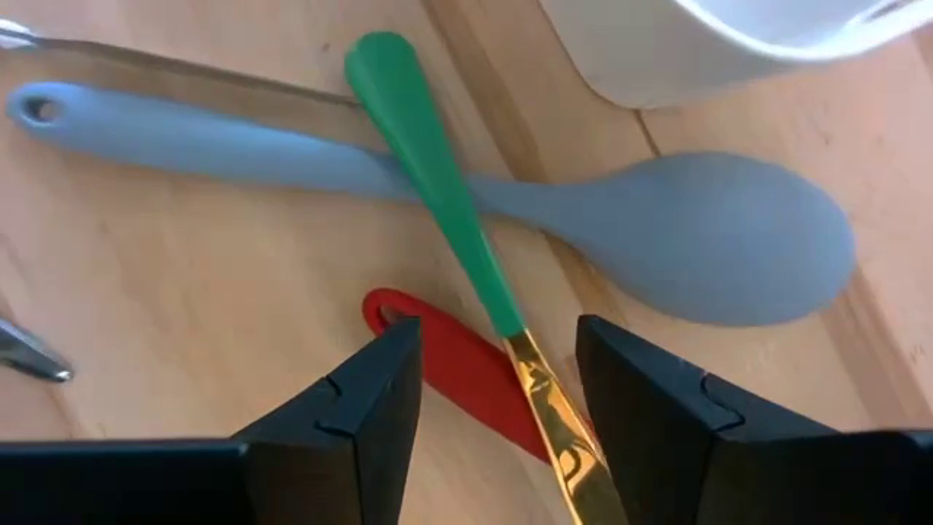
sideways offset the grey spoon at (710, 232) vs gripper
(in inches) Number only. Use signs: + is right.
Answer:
2.7
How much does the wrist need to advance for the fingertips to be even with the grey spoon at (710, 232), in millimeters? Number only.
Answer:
52
